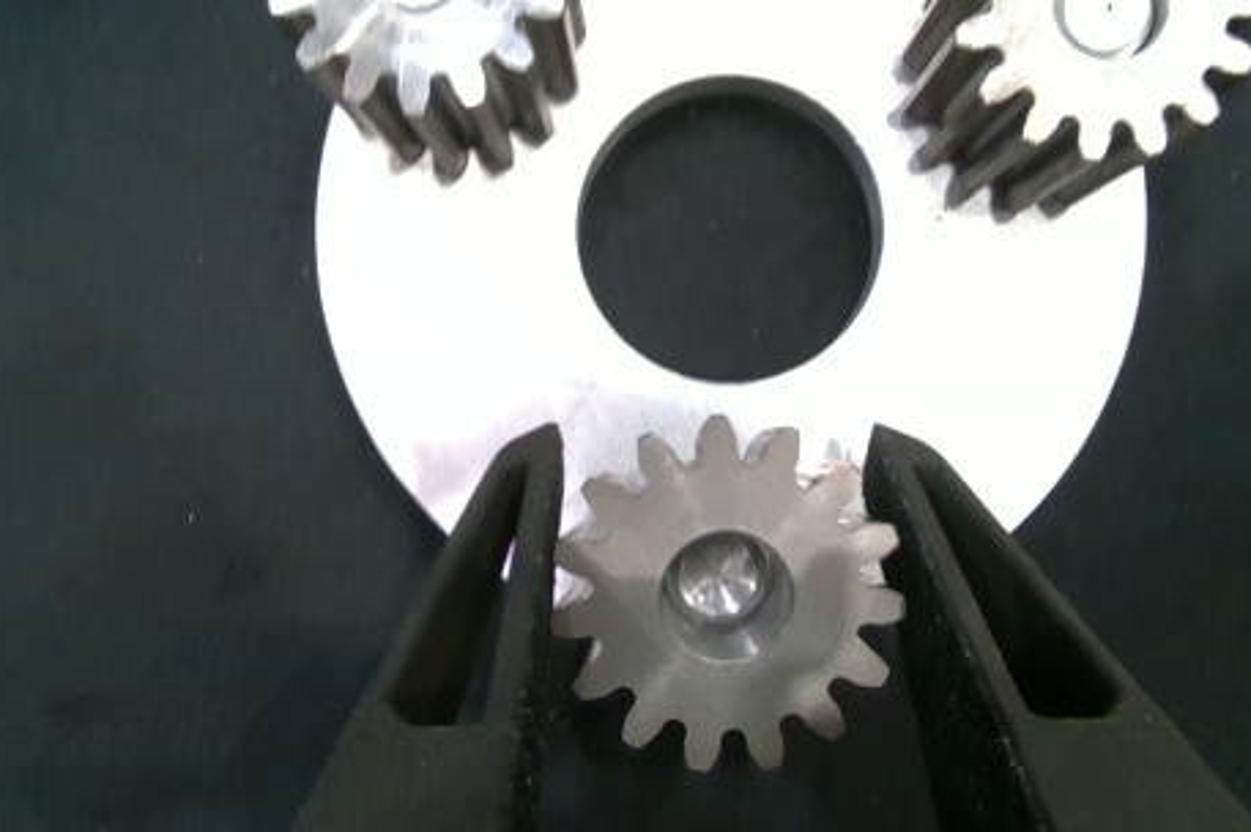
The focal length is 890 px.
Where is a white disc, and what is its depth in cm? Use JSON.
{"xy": [975, 359], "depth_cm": 14.6}
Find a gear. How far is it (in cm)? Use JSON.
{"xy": [732, 600], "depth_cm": 11.1}
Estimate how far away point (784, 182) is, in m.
0.15
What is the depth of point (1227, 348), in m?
0.15
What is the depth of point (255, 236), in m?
0.15
